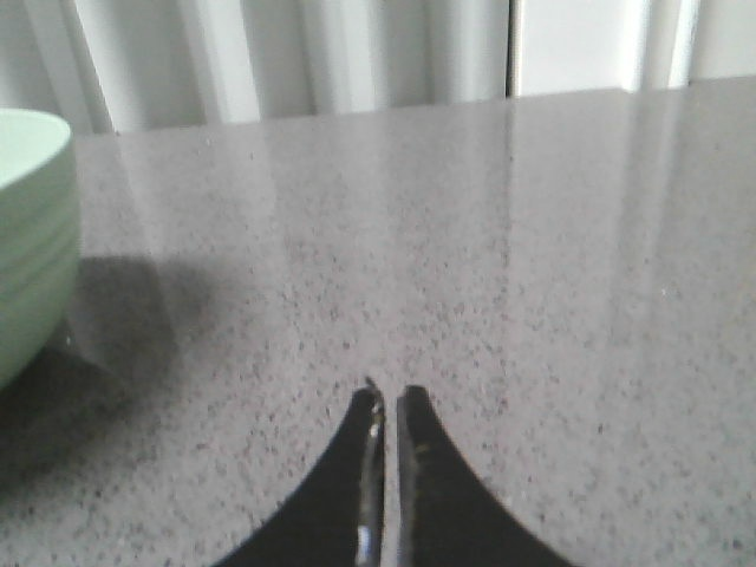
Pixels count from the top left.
In image space, the end effector points at the bowl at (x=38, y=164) after moving up.
The remaining forward travel before the fingers are even with the bowl is 10 centimeters.
Lining my fingers up with the bowl takes a sideways move of 11 centimeters to the left.
